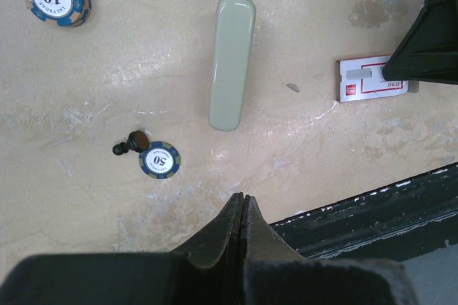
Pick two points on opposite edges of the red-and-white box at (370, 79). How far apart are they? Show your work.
Actual span: about 3.8 cm
Edges: (368, 57), (373, 98)
Apparent span = sqrt((373 - 368)^2 + (98 - 57)^2) = 41 px
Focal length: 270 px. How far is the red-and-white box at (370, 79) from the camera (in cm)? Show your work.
Distance = focal length * actual span / apparent span = 270 * 3.8 / 41 = 25.0 cm
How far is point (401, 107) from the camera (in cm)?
28.5
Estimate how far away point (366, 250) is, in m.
0.333
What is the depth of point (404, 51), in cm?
22.7
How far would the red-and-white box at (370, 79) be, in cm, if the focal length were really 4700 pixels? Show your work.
Distance = focal length * actual span / apparent span = 4700 * 3.8 / 41 = 435.6 cm
